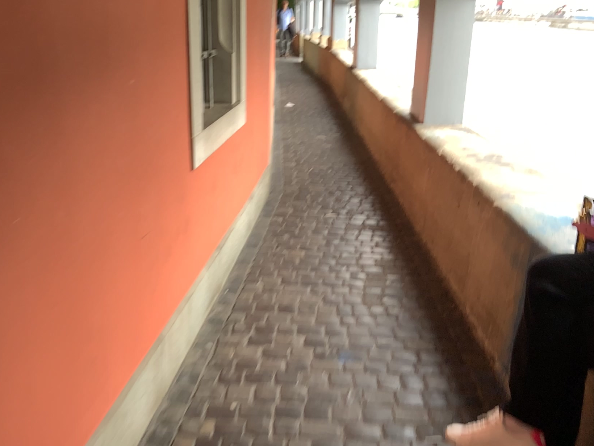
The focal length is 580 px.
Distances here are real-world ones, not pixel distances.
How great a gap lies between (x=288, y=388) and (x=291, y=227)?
1759 mm

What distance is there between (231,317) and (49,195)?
157 cm

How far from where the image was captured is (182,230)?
2.33 metres

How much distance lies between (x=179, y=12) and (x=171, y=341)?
1.23m

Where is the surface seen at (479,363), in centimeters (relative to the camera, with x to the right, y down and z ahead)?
(74, 57, 241)

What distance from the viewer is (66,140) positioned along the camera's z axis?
1.31m

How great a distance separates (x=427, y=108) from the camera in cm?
401

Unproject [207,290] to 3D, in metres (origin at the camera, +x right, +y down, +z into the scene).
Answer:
(-0.43, 0.32, 2.76)

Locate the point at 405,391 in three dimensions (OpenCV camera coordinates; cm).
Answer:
(41, 64, 225)

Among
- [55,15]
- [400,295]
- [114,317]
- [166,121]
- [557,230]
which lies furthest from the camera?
[400,295]

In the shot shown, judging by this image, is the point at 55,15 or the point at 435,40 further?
the point at 435,40

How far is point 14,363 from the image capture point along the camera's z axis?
3.84 feet

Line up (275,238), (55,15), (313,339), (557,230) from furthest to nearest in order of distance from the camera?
(275,238) → (313,339) → (557,230) → (55,15)

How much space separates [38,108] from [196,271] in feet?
4.82

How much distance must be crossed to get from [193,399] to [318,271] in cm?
128

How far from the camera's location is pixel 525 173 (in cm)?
291

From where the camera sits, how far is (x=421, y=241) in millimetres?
3533

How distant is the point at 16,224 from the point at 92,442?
0.77 meters

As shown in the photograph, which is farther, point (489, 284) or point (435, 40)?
point (435, 40)

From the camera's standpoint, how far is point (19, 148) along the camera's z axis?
3.68 ft

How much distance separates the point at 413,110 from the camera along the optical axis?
405 centimetres

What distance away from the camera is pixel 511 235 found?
222 cm

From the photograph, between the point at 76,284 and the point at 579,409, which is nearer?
the point at 76,284
